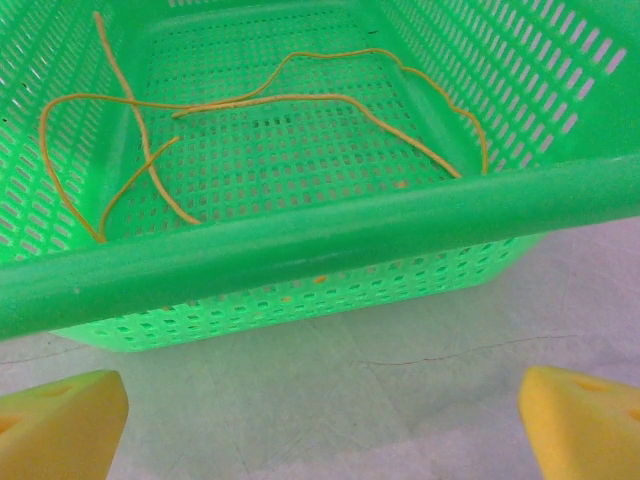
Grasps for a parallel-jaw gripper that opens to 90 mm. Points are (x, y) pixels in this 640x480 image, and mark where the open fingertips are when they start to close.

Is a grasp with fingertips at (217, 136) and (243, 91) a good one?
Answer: Yes

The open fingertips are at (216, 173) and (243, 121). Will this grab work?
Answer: No

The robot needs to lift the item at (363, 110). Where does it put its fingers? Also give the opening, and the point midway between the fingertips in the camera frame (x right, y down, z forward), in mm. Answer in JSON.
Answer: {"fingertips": [[264, 142], [284, 85]], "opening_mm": 57, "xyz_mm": [-24, -79, 240]}

